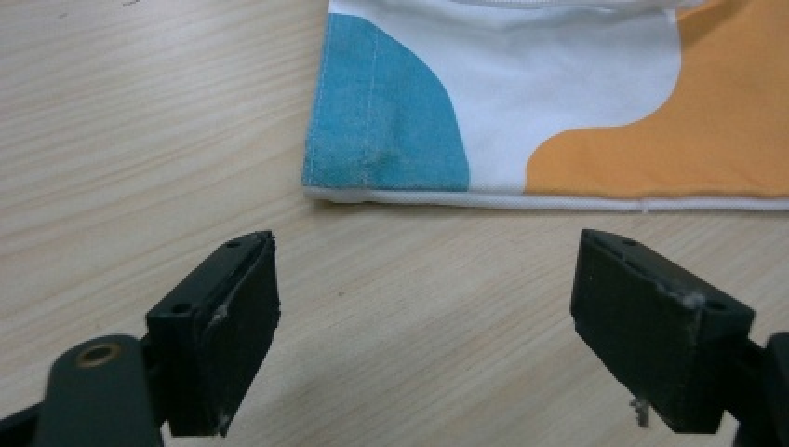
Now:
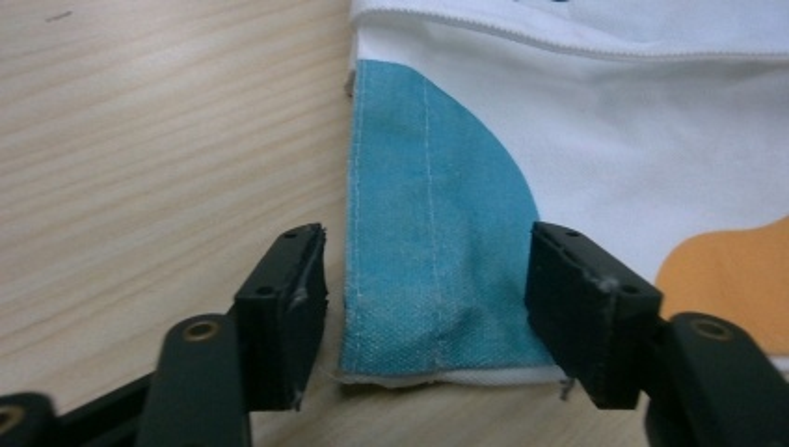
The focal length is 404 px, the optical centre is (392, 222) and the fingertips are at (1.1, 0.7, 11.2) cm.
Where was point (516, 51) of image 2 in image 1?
[449, 11]
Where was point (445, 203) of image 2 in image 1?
[381, 98]
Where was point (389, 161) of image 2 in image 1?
[345, 74]
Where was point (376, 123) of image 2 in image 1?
[338, 52]
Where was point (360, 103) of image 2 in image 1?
[327, 39]
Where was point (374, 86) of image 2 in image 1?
[338, 29]
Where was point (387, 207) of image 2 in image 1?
[340, 98]
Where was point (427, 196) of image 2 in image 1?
[368, 94]
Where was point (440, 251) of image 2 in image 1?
[373, 121]
